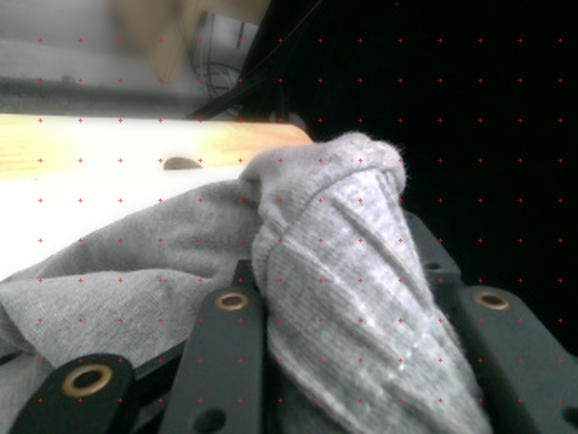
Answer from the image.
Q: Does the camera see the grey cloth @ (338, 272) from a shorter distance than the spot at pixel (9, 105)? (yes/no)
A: Yes
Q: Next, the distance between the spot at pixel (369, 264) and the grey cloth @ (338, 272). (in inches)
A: Approx. 0.2 inches
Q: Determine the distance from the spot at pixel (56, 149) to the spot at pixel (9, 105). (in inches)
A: Approx. 40.1 inches
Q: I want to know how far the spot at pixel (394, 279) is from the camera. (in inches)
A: Approx. 2.8 inches
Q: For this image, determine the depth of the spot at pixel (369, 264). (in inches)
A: Approx. 2.8 inches
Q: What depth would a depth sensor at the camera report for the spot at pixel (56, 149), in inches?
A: Approx. 13.8 inches
